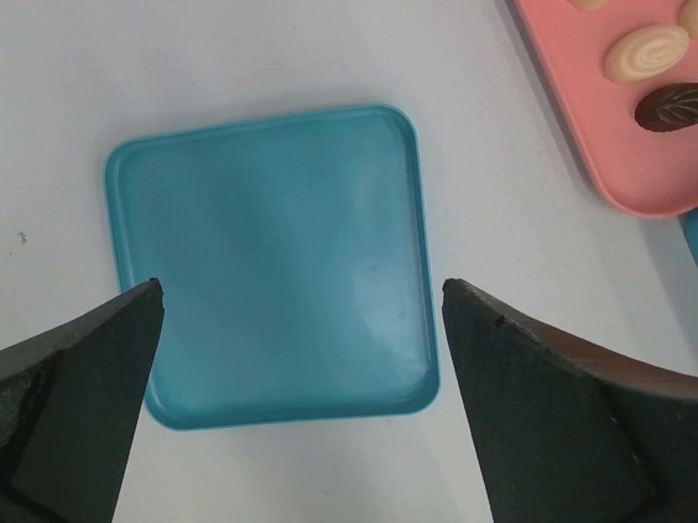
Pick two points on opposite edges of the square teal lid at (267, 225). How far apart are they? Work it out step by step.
Actual size ~ 19.1 cm
Endpoints: (256, 121), (289, 419)
Size in pixels = sqrt((289 - 256)**2 + (419 - 121)**2) = 300 px
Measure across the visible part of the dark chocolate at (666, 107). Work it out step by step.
Actual size ~ 2.4 cm
Endpoints: (666, 85), (666, 131)
Size in pixels = 131 - 85 = 46 px
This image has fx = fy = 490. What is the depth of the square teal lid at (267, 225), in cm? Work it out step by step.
Distance from the camera = focal length * actual size / size in pixels = 490 * 19.1 / 300 = 31.2 cm
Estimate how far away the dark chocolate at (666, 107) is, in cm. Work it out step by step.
Distance from the camera = focal length * actual size / size in pixels = 490 * 2.4 / 46 = 25.6 cm
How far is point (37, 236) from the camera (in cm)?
31.1
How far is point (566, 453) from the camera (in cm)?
7.9
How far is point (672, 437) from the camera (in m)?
0.06
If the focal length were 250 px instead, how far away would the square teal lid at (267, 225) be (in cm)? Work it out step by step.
Distance from the camera = focal length * actual size / size in pixels = 250 * 19.1 / 300 = 15.9 cm
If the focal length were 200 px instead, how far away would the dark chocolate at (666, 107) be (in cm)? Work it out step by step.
Distance from the camera = focal length * actual size / size in pixels = 200 * 2.4 / 46 = 10.4 cm
